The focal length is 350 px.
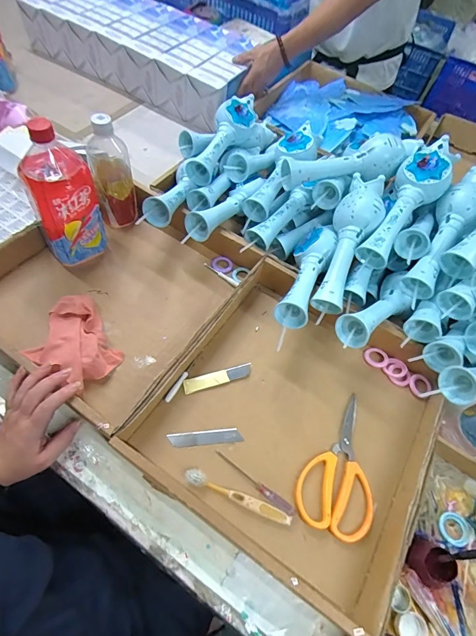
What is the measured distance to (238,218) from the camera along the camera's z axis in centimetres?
68.8

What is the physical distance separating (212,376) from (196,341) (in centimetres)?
6.1

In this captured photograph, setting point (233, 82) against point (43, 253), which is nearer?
point (43, 253)

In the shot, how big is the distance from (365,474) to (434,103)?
7.035ft

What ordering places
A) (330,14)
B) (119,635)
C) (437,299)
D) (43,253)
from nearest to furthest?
(119,635), (437,299), (43,253), (330,14)

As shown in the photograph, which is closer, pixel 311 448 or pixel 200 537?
pixel 200 537

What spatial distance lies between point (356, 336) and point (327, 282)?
0.095m

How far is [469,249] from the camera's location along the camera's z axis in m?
0.503

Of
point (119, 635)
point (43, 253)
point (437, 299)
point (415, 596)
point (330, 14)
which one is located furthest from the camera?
point (330, 14)

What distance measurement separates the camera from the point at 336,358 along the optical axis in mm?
567

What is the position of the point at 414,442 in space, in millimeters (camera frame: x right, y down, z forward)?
(251, 179, 501)

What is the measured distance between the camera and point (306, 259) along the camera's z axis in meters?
0.577

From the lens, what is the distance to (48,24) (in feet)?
2.690

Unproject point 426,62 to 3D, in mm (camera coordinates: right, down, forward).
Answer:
(944, -1281, 1810)

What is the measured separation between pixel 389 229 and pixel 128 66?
73.1 centimetres

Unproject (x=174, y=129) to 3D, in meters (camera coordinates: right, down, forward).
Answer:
(-0.144, -0.423, 0.788)

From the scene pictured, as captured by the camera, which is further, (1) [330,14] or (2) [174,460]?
(1) [330,14]

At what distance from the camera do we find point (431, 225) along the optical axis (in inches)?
22.64

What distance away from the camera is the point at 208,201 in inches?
24.40

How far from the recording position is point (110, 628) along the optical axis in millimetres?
336

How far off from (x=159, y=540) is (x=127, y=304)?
13.54 inches

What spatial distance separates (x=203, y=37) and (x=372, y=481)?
1035mm

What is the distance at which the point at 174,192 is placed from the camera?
0.609m
